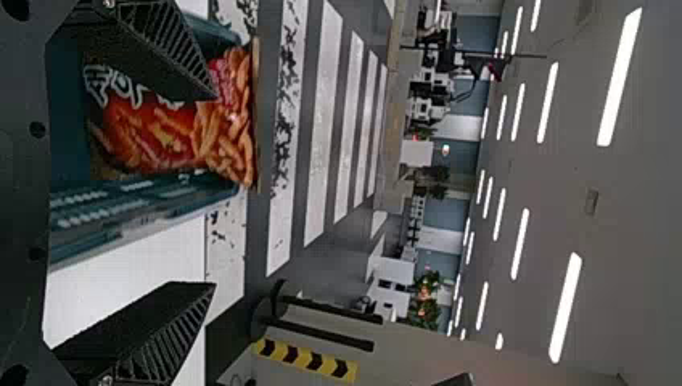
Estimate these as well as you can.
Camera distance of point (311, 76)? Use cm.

Roughly 294 centimeters.

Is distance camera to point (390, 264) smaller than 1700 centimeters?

yep

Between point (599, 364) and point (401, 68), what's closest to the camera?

Should be point (599, 364).

